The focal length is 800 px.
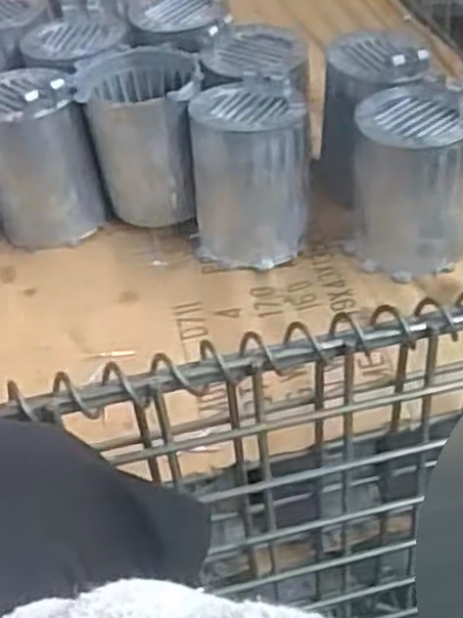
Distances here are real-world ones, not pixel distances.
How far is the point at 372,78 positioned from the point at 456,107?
73 mm

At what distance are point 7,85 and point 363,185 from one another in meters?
0.283

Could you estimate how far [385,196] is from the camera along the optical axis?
1.884 feet

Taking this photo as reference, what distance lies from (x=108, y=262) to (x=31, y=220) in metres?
0.081

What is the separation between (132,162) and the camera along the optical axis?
61.8cm

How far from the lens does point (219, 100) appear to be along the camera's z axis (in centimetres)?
60.2

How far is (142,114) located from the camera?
58.1 cm

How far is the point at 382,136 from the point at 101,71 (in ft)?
0.790

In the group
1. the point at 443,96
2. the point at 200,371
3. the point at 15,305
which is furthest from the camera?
the point at 15,305

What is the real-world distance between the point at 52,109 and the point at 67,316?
149mm

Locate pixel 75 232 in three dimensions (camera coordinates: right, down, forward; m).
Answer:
(-0.130, -0.063, 0.693)

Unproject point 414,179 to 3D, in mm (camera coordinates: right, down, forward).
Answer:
(126, -89, 546)

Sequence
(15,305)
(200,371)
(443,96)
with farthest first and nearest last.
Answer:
1. (15,305)
2. (443,96)
3. (200,371)

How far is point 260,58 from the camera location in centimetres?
64.7

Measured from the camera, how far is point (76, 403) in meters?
0.403

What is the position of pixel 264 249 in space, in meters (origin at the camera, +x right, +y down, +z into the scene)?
(0.026, -0.045, 0.615)

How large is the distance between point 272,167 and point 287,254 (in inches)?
3.14

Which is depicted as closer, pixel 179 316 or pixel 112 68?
pixel 179 316

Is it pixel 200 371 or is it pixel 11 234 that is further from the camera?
pixel 11 234

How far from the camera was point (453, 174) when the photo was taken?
54.8 centimetres

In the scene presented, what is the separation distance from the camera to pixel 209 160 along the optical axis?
22.96 inches

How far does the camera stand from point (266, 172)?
56.8cm

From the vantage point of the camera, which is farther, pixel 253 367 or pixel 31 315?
pixel 31 315
